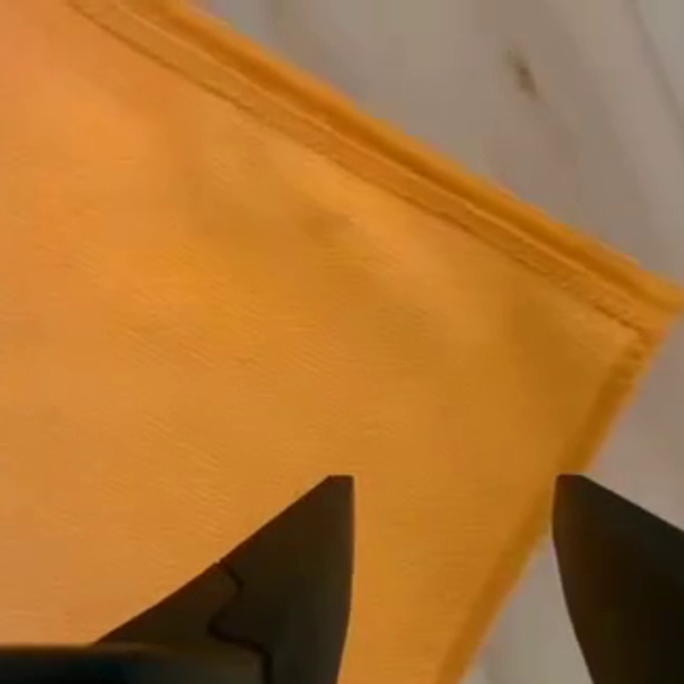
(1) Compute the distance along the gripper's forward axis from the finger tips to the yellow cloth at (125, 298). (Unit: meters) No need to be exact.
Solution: about 0.04 m
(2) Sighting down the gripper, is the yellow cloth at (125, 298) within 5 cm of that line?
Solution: no
